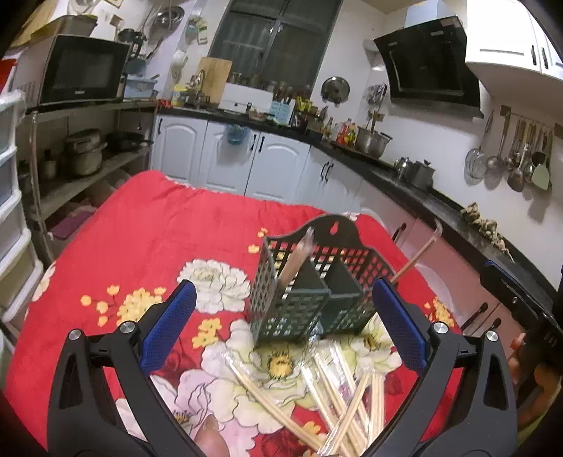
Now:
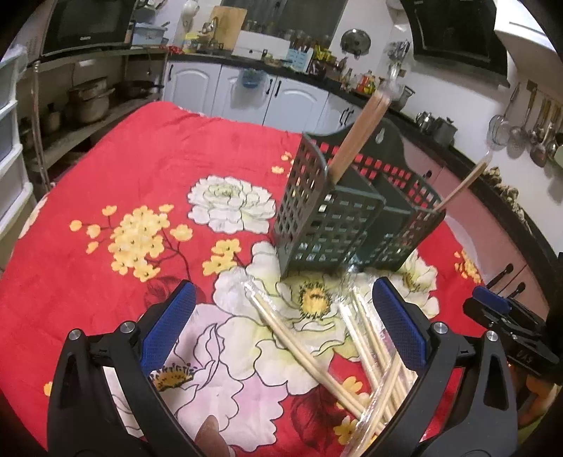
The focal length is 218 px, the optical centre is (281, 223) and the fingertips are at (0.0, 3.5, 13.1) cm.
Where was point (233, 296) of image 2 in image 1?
[216, 364]
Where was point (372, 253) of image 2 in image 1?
[332, 325]
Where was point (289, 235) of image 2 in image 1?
[259, 312]
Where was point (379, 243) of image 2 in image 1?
[336, 317]
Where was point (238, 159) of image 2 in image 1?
[219, 239]
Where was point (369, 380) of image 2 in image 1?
[326, 424]
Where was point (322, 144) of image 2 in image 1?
[281, 244]
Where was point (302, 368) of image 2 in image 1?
[269, 415]
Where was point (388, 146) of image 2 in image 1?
[345, 235]
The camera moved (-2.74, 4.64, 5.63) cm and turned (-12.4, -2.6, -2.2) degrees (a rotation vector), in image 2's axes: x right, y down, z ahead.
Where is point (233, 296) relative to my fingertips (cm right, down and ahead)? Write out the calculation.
Match in image 1: (216, 364)
Lens distortion: too large to triangulate
Depth by eye ~ 17.5 cm
Right of the camera ~ -4.1 cm
Down from the camera ~ 6.2 cm
From the fingertips = (right, down, depth) - fingertips = (-4.1, 6.2, 17.5) - (0.0, 3.5, 13.1) = (-4.1, 2.7, 4.4) cm
Would closing now pinch that exact spot? no
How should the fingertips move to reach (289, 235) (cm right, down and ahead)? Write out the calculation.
Match in image 1: (259, 312)
Lens distortion: too large to triangulate
Depth by eye ~ 20.2 cm
Right of the camera = (x - centre x) * depth / focal length = (289 - 281) * 20.2 / 218 = 0.7 cm
Down from the camera = (y - centre y) * depth / focal length = (235 - 223) * 20.2 / 218 = 1.1 cm
From the fingertips = (right, down, depth) - fingertips = (0.7, 1.1, 20.2) - (0.0, 3.5, 13.1) = (0.7, -2.4, 7.1) cm
Would closing now pinch that exact spot? no
